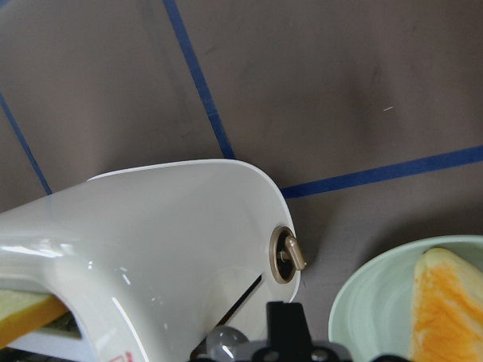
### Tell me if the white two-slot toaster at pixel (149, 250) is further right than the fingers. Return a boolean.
False

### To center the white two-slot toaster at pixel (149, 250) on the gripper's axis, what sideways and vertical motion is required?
Left by 2.5 inches, then up by 1.2 inches

